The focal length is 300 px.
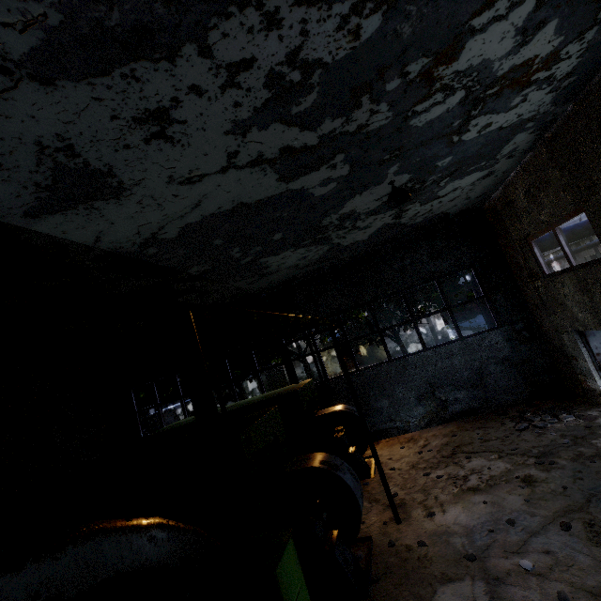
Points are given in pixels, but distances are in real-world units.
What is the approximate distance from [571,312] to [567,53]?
6.55 m

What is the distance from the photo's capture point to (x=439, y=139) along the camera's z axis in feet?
18.2

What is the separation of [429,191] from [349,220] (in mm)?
2185

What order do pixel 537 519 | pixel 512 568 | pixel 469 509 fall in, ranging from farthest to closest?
pixel 469 509 → pixel 537 519 → pixel 512 568

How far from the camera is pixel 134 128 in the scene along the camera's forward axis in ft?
10.8

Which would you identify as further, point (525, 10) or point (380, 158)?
point (380, 158)

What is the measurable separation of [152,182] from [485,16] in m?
4.49

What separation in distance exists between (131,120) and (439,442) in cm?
1086

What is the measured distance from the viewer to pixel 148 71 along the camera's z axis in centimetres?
278

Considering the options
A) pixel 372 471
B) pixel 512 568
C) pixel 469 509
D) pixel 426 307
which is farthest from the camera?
pixel 426 307

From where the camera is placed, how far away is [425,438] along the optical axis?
10.1m

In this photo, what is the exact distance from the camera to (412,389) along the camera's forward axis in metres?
11.1

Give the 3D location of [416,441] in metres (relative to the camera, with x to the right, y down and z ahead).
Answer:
(3.90, 4.75, 10.09)

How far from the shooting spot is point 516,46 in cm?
396

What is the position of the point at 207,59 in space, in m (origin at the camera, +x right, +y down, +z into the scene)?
(-0.88, -2.28, 2.84)

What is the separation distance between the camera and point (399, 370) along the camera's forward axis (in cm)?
1130

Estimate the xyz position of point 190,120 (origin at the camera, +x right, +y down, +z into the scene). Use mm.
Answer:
(-1259, -2051, 3428)

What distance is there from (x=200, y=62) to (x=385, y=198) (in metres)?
5.45

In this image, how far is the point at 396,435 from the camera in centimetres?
1116

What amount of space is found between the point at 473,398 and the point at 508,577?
6959mm

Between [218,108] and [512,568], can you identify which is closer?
[218,108]

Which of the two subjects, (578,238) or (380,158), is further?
(578,238)

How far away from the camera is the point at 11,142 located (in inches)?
118
